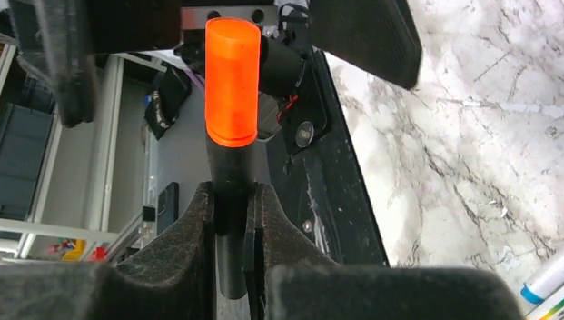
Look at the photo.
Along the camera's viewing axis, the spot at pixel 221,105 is twelve centimetres out.
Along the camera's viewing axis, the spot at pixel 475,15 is thirty-one centimetres out.
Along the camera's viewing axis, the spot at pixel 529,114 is twenty-seven centimetres out.
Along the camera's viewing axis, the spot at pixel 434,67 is thirty-three centimetres out.
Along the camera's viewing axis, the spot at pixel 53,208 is one hundred ninety-seven centimetres out.
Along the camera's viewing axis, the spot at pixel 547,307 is twenty-three centimetres out.
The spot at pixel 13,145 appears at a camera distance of one hundred eighty-six centimetres.
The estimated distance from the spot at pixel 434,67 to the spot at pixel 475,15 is five centimetres.
